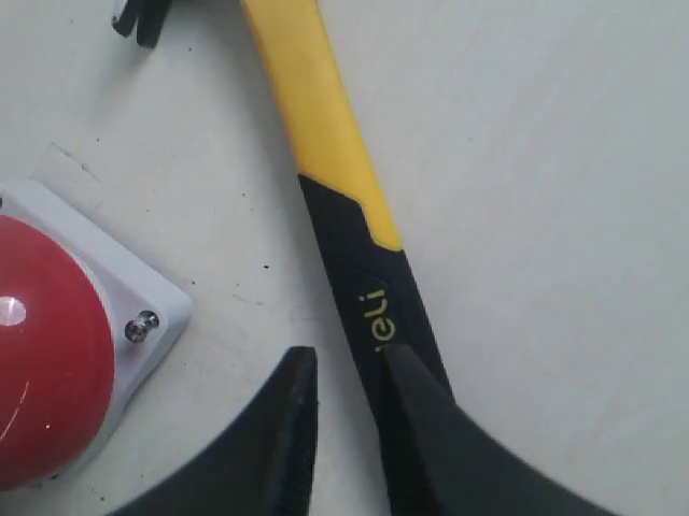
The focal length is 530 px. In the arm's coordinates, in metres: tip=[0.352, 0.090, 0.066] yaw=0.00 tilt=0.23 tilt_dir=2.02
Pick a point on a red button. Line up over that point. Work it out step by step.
Red button: pixel (56, 338)
Where the gripper would land: (362, 311)
Error right in the picture ≈ -0.088 m
Error up in the picture ≈ -0.002 m
Picture right, in the arm's axes = (cos(yaw), sin(yaw)) = (cos(0.00), sin(0.00)) = (1.000, 0.000)
Picture up, in the arm's axes = (-sin(yaw), cos(yaw)) = (0.000, 1.000)
Move = error right * picture right + error up * picture up = -0.088 * (1.000, 0.000) + (-0.002) * (0.000, 1.000) = (-0.088, -0.002) m
Goal = tip + move = (0.352, 0.090) + (-0.088, -0.002) = (0.264, 0.088) m
Length of the move = sqrt((-0.088)^2 + (-0.002)^2) = 0.088 m
Lined up before the move (within 0.02 m)? 0.088 >= 0.02, so no
